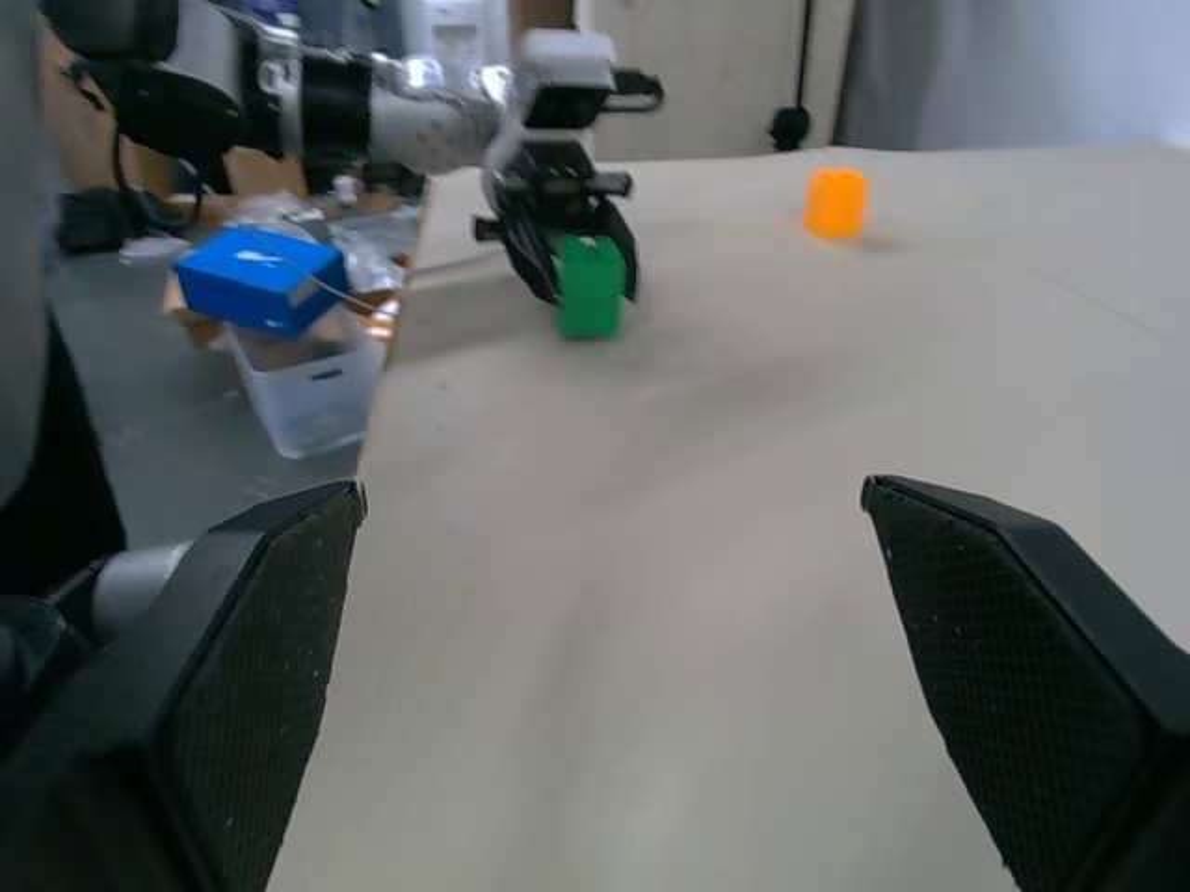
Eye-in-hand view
Placing cropped thumbnails of the orange-yellow cube at pixel (837,201) and the green cube at pixel (590,285) side by side in their original left-to-right order, which would be at the right end, the green cube at pixel (590,285) or the orange-yellow cube at pixel (837,201)?
The orange-yellow cube.
From the camera's view, which way should the orange-yellow cube at pixel (837,201) not be slid if it is meant to get closer to the green cube at pixel (590,285) sideways: right or left?
Right.
